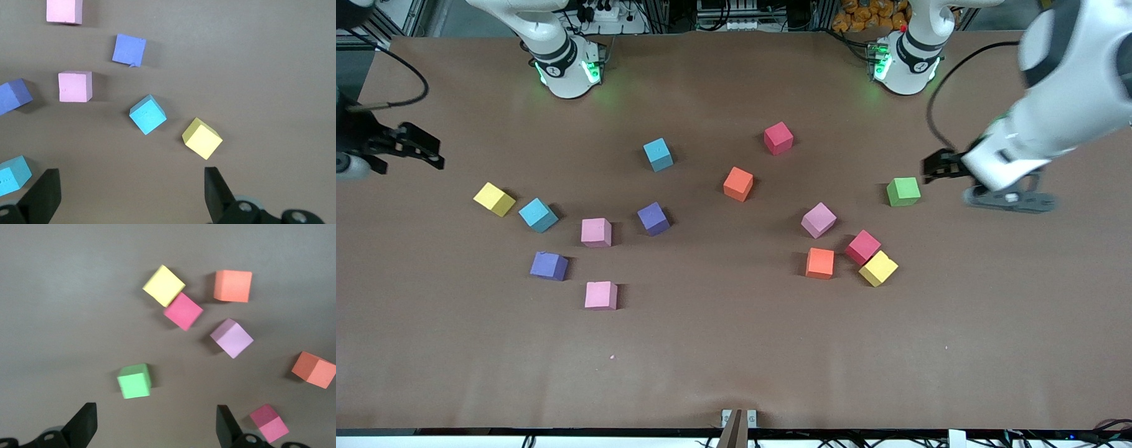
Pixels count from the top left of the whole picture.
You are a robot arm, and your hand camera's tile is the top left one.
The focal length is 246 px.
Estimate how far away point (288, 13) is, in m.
0.564
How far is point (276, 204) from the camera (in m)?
0.641
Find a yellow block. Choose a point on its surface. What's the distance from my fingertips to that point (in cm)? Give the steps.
Where the fingertips would meet: at (133, 170), depth: about 16.4 cm
Yellow block: at (201, 138), depth: about 54.7 cm
Ahead = object depth - fingertip depth = 54.7 - 16.4 = 38.3 cm
Right of the fingertips: about 12.8 cm
Down from the fingertips: about 6.6 cm
Distance = sqrt(ahead^2 + right^2 + down^2) = sqrt(38.3^2 + 12.8^2 + 6.6^2) = 40.9 cm
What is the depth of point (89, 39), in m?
0.573
